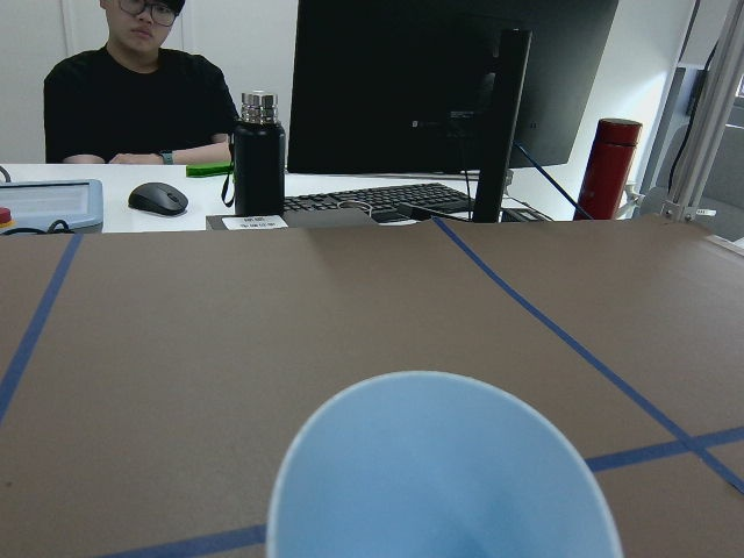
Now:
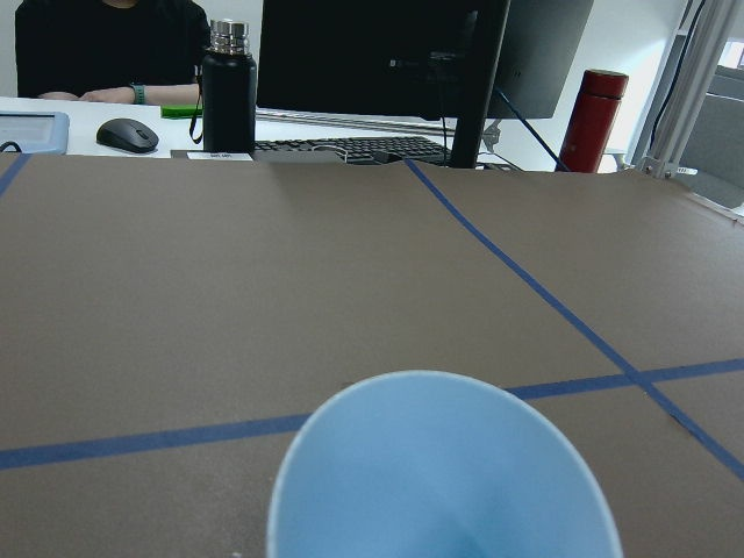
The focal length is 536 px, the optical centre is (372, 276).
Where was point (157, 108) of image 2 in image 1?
[183, 168]
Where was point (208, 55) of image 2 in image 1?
[239, 125]
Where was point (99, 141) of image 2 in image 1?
[131, 205]
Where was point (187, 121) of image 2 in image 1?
[213, 181]
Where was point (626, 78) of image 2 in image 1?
[639, 126]
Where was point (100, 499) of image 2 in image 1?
out of view
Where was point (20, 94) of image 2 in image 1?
[48, 159]
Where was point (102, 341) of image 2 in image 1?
[178, 430]
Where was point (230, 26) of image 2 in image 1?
[260, 98]
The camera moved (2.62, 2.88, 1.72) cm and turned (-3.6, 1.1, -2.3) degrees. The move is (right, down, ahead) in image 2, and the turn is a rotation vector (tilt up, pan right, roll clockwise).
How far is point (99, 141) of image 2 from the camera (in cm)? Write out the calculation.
Match in image 1: (131, 205)
Lens distortion: small
Without the rotation = (131, 205) rotated by (3.6, -1.1, 2.3) degrees = (120, 160)
Shift in x = 120 - 99 = 21 px
Pixels from centre = 120 - 372 = -252 px
Depth = (focal length · move right - pixels from centre · move ahead) / shift = (536 · 2.62 - (-252) · 1.72) / 21 = (1404.32 - (-433.44)) / 21 = 1837.76 / 21 = 87.5 cm
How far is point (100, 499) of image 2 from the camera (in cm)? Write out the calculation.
Match in image 1: out of view, so can't triangulate
Depth by eye ≈ 20.5 cm
